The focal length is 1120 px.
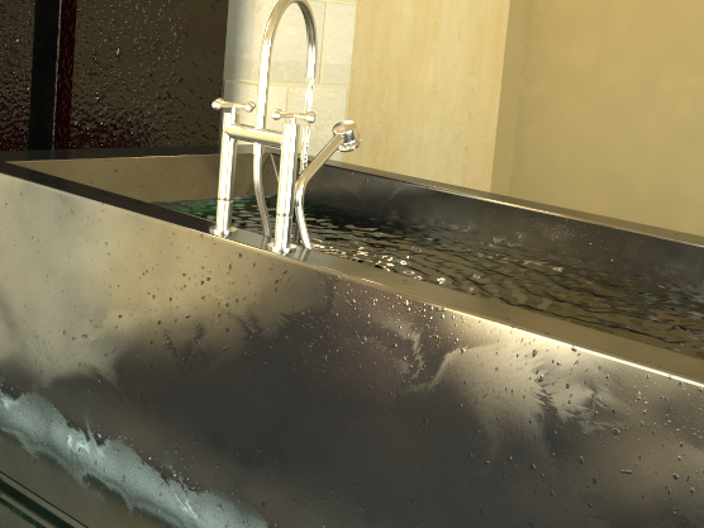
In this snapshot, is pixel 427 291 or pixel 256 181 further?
pixel 256 181

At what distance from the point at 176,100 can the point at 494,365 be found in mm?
2226

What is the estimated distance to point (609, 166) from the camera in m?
5.28

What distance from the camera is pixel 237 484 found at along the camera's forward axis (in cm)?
210

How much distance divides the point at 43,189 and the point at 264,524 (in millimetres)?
910

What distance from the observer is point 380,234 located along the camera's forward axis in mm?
2861

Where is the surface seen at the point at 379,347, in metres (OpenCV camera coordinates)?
(0.04, 0.13, 1.83)

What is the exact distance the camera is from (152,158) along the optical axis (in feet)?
10.1

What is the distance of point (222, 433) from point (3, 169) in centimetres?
94

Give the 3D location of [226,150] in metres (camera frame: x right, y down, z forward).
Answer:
(-0.24, -0.21, 2.09)

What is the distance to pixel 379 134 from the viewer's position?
4864 millimetres

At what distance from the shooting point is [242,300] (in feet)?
6.71

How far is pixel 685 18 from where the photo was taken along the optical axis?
16.2 feet

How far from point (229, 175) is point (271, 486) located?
570mm

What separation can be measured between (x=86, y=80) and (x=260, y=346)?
5.43 ft

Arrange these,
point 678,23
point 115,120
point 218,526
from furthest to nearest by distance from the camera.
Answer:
point 678,23 > point 115,120 > point 218,526

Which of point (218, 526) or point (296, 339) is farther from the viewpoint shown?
point (218, 526)

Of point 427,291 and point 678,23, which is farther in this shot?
point 678,23

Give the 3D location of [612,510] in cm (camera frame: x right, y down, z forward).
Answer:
(35, 33, 156)

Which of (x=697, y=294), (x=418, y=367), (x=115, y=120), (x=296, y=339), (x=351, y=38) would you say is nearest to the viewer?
(x=418, y=367)

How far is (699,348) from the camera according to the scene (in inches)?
80.0

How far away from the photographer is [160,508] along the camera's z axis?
227 centimetres

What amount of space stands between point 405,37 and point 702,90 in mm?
1342
